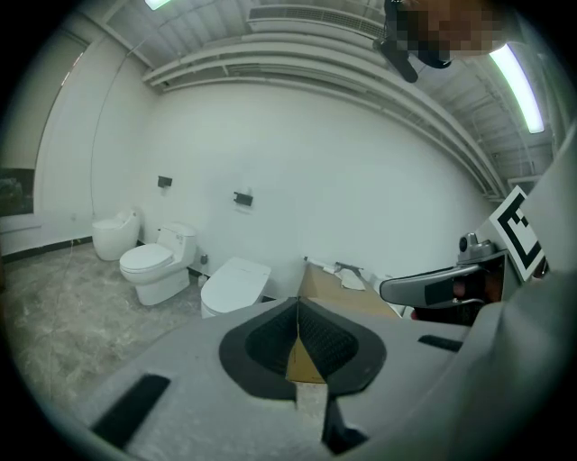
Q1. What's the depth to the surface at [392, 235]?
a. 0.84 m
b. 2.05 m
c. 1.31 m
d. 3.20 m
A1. c. 1.31 m

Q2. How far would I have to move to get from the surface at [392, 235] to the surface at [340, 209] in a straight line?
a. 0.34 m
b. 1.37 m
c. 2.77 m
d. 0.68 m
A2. d. 0.68 m

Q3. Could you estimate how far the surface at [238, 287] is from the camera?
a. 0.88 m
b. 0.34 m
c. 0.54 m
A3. a. 0.88 m

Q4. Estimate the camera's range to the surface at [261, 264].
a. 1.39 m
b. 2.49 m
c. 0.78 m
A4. a. 1.39 m

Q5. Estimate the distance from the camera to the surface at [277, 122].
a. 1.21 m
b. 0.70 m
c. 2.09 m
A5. a. 1.21 m

